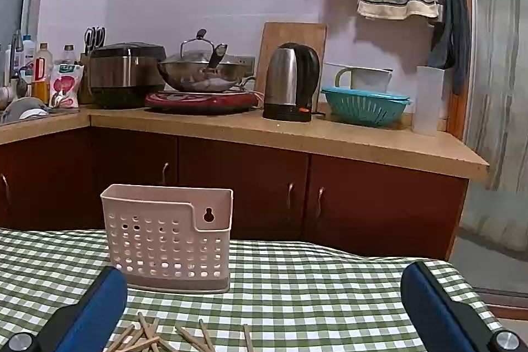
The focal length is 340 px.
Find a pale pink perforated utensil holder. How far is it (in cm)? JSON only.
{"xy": [166, 235], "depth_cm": 44.3}
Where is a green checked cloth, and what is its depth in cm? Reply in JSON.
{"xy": [338, 347], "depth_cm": 37.7}
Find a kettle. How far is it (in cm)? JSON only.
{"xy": [294, 67], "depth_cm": 93.5}
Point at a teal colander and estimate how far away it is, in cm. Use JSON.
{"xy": [350, 105], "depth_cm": 98.3}
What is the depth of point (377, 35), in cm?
113.8
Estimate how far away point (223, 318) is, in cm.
42.7
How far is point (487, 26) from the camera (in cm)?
117.4
